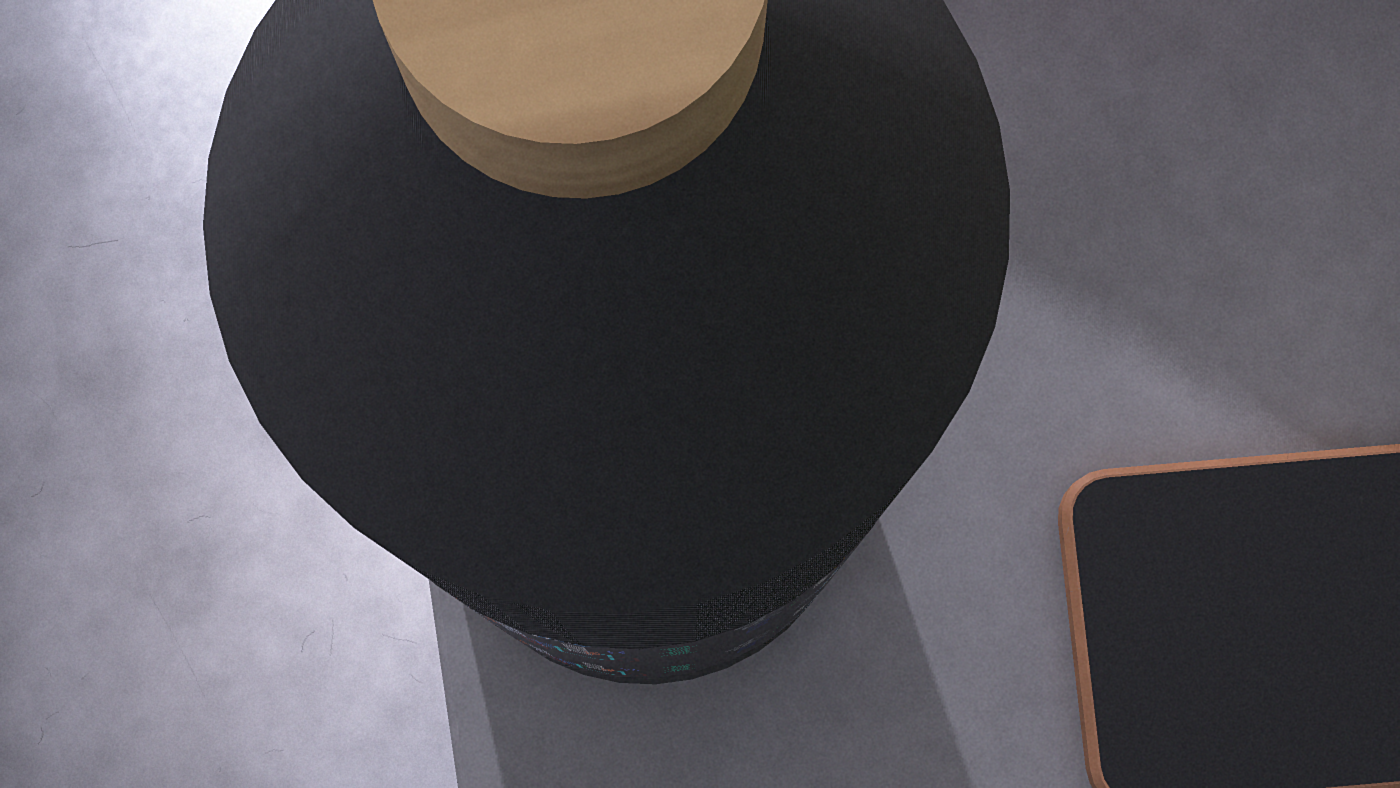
**Question:** If you measured straight from the spot at pixel (1073,154) to the bottle at pixel (609,294) with a ruler, what would you get in centimetres? Answer in JSON.
**Answer:** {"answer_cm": 30.7}

**Question:** Which lies at the greater depth: the bottle at pixel (609,294) or the spot at pixel (542,739)? Answer in JSON.
**Answer:** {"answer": "spot at pixel (542,739)"}

**Question:** camera to the spot at pixel (1073,154) distance pls
[centimetres] Answer in JSON.
**Answer:** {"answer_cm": 48.2}

**Question:** depth of the spot at pixel (241,111)
[centimetres] Answer in JSON.
**Answer:** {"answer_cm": 23.3}

**Question:** What is the distance between the camera and the spot at pixel (1241,676) in centimetres? Answer in JSON.
**Answer:** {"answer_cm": 45.5}

**Question:** quick check: the spot at pixel (879,419) or the spot at pixel (1022,206) closer to cam? Answer in JSON.
**Answer:** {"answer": "spot at pixel (879,419)"}

**Question:** How far off is the spot at pixel (1106,668) from whoever took this picture in centimetres? Answer in JSON.
**Answer:** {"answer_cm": 45.5}

